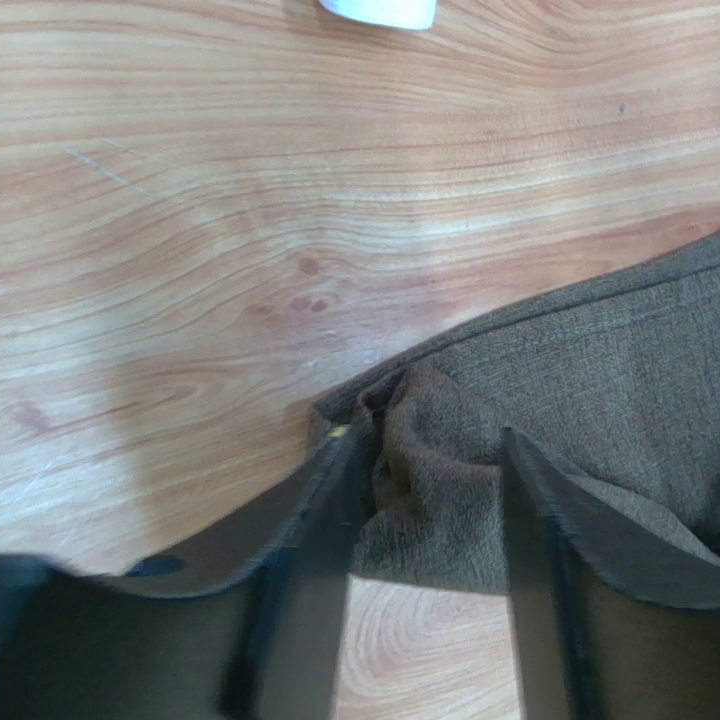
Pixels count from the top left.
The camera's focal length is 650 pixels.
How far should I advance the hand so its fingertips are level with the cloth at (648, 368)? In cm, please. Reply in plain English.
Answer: Measured along the approach axis, the fingertips are short of the cloth at (648, 368) by 6.6 cm.
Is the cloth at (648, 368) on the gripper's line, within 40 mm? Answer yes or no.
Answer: no
